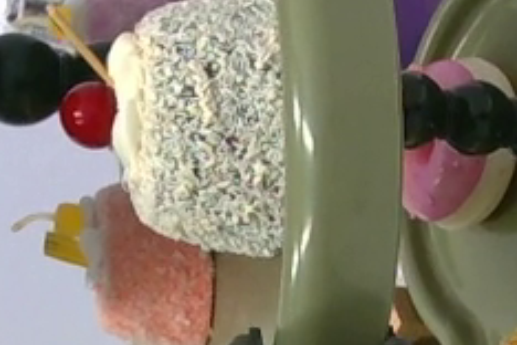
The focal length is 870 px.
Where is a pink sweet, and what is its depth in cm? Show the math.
Location: (153, 293)
Endpoints: (100, 269), (215, 269)
Size in pixels = 215 − 100 = 115 px
Actual size ≈ 3.3 cm
Depth = focal length × actual size / size in pixels = 870 × 3.3 / 115 = 25.0 cm
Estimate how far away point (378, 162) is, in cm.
12.9
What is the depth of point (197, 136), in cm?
16.2
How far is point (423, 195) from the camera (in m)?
0.34
